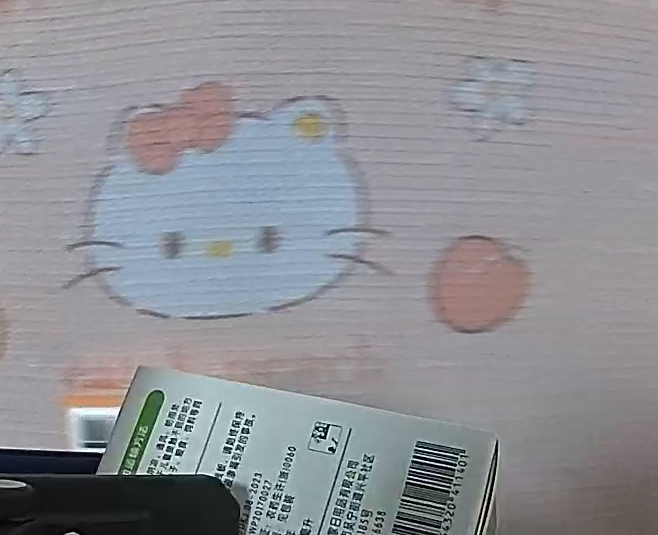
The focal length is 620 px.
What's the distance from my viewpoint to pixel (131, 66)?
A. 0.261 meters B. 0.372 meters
B. 0.372 meters
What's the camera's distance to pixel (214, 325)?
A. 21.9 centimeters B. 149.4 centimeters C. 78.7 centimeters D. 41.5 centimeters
D. 41.5 centimeters
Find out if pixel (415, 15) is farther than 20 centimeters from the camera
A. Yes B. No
A. Yes
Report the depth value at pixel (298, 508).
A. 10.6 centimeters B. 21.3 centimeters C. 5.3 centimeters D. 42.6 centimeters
A. 10.6 centimeters
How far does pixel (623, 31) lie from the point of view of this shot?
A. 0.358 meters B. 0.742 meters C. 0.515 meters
A. 0.358 meters
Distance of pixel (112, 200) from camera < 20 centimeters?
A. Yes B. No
B. No
